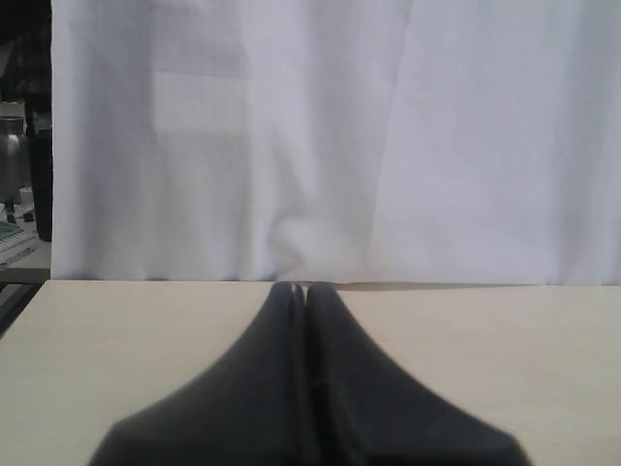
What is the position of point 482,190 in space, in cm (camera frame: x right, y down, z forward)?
(24.2, -2.8, 66.9)

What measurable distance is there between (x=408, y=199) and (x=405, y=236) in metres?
0.053

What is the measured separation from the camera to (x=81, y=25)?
0.548m

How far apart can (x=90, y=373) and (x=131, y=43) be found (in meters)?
0.363

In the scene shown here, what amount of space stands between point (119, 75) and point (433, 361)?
486mm

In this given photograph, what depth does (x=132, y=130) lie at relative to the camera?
0.584 m

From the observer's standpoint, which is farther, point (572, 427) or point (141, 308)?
point (141, 308)

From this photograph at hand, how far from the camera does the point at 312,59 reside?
0.585 metres

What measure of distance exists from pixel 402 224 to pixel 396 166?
0.274ft

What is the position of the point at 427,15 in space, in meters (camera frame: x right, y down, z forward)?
(0.145, -0.240, 0.588)

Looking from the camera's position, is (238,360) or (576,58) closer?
(238,360)

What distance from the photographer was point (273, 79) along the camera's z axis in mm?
585

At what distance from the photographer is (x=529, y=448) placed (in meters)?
0.423

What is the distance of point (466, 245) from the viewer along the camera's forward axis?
2.259ft

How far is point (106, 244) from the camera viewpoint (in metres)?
0.622

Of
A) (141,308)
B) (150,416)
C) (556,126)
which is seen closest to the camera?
(150,416)

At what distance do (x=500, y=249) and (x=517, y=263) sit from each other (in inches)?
1.51

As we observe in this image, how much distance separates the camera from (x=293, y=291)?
0.108 meters

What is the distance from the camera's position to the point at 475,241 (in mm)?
690

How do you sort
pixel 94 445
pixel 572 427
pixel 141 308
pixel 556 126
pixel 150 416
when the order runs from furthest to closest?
pixel 556 126
pixel 141 308
pixel 572 427
pixel 94 445
pixel 150 416

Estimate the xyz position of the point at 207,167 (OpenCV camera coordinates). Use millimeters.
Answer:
(-129, -55, 606)

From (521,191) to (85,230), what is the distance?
591mm

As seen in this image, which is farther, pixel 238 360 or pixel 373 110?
pixel 373 110
